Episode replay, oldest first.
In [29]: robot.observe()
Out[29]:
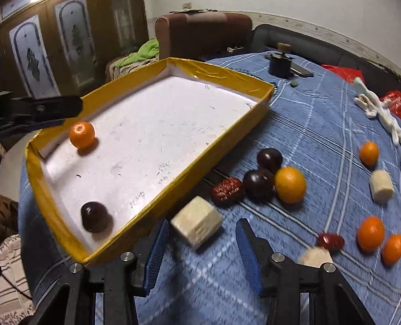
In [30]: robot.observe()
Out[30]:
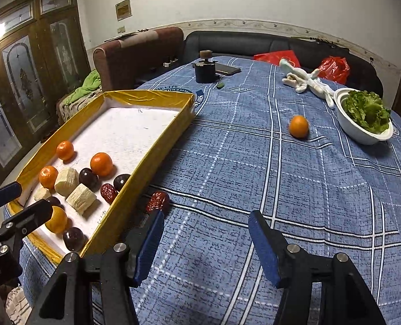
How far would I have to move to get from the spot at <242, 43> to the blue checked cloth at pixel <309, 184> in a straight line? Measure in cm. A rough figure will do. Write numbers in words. One hundred forty-four centimetres.
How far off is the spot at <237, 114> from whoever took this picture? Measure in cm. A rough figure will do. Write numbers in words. Thirty-one centimetres.
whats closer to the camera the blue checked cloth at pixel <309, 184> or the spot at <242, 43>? The blue checked cloth at pixel <309, 184>.
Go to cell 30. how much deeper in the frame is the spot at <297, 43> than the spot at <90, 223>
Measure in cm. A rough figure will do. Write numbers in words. Eighty-four centimetres.
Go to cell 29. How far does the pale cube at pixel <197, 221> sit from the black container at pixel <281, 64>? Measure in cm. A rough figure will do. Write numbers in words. Forty-two centimetres.
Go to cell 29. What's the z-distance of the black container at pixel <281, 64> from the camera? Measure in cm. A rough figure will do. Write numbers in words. Thirty-six centimetres.
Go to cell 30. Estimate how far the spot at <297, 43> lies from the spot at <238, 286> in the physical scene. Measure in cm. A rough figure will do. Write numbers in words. One hundred fifty-seven centimetres.
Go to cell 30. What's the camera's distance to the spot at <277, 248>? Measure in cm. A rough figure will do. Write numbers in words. Seven centimetres.
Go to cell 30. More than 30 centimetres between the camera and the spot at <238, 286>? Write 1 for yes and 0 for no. 0
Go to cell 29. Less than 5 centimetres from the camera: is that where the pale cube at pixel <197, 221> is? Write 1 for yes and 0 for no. 0
